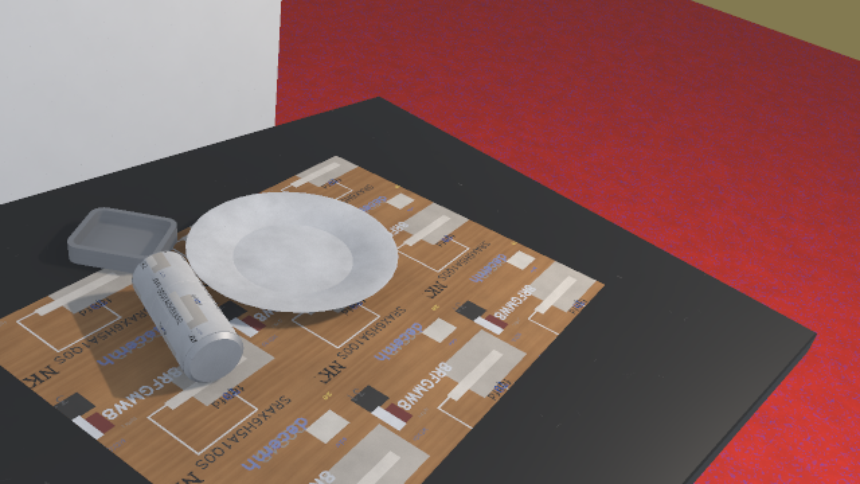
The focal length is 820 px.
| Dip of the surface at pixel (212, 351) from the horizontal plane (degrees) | 90 |
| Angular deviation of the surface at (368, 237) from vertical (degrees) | 73 |
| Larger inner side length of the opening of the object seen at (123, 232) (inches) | 3.1 |
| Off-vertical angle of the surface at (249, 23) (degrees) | 0 |
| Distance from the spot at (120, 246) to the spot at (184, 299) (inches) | 6.6 |
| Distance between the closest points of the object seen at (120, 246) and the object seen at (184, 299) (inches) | 1.3 |
